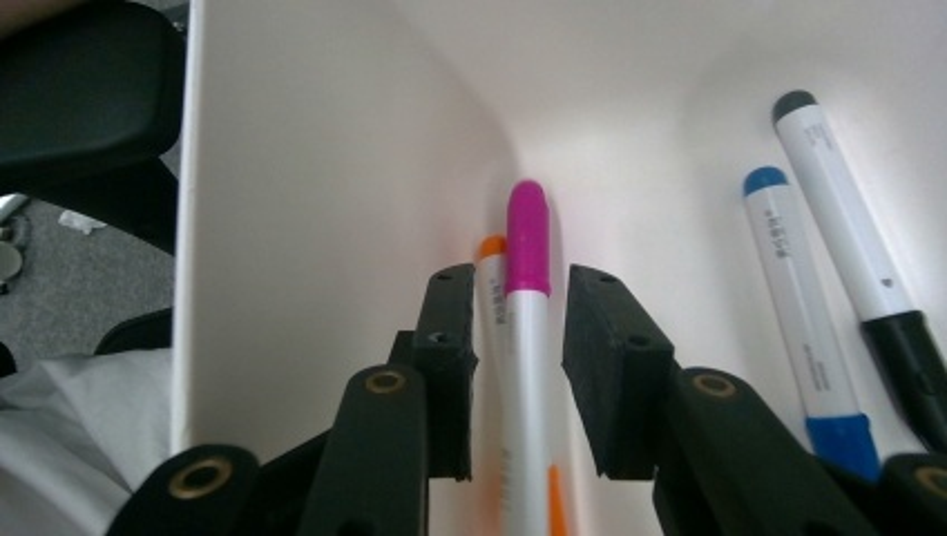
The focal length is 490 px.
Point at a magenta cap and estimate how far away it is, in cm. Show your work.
Position in the image: (528, 211)
Opposite edges: (508, 237), (548, 237)
Span in pixels = 548 - 508 = 40 px
True span ≈ 1.5 cm
Depth = focal length × true span / span in pixels = 490 × 1.5 / 40 = 18.4 cm
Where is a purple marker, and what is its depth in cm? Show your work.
Position in the image: (528, 461)
Opposite edges: (508, 358), (546, 358)
Span in pixels = 546 - 508 = 38 px
True span ≈ 1.3 cm
Depth = focal length × true span / span in pixels = 490 × 1.3 / 38 = 16.8 cm
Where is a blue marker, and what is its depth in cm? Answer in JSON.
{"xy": [836, 423], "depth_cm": 15.2}
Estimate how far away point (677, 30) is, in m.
0.162
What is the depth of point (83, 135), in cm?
22.5
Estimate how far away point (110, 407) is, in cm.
30.7
